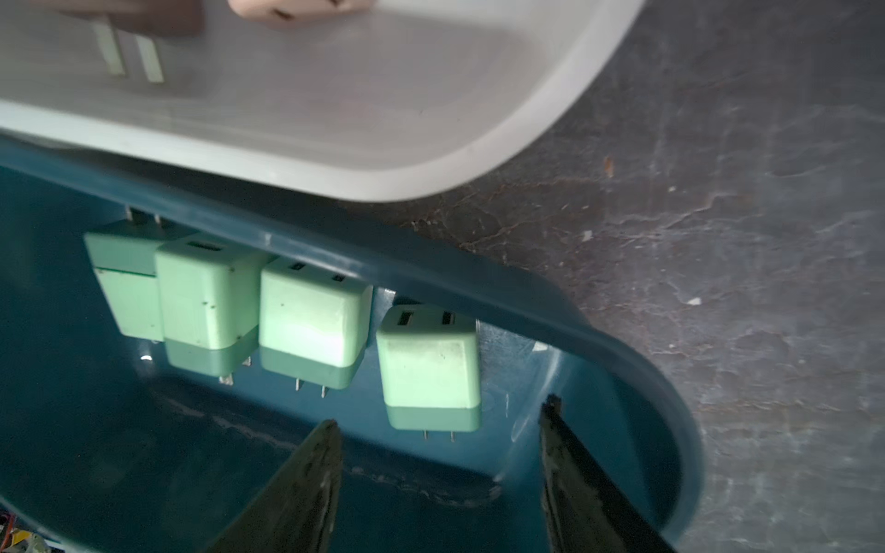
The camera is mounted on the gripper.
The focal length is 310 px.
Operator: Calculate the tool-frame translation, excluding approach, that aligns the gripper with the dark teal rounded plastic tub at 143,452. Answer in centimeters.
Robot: 14.7cm left, 5.6cm down
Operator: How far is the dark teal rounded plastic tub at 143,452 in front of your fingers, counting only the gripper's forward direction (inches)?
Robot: Roughly 1.4in
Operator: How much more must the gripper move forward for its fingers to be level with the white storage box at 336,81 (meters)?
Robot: Roughly 0.068m
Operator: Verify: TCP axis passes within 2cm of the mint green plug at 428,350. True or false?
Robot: True
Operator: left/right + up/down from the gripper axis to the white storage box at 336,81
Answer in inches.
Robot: 1.5in left, 3.7in up
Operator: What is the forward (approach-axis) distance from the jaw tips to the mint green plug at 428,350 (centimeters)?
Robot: Roughly 3.3cm
